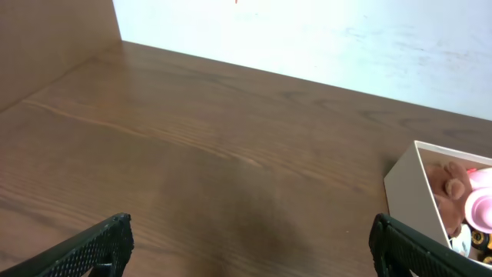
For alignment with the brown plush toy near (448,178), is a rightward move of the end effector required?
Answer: Yes.
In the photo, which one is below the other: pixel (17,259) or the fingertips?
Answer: In the photo, pixel (17,259) is below the fingertips.
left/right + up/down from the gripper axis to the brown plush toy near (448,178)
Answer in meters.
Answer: You'd move 0.28 m to the right and 0.13 m down.
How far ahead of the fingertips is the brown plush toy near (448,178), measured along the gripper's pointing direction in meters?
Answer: About 0.22 m, forward only.
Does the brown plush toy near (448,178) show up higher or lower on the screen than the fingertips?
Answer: The brown plush toy near (448,178) is higher in the 2D image.
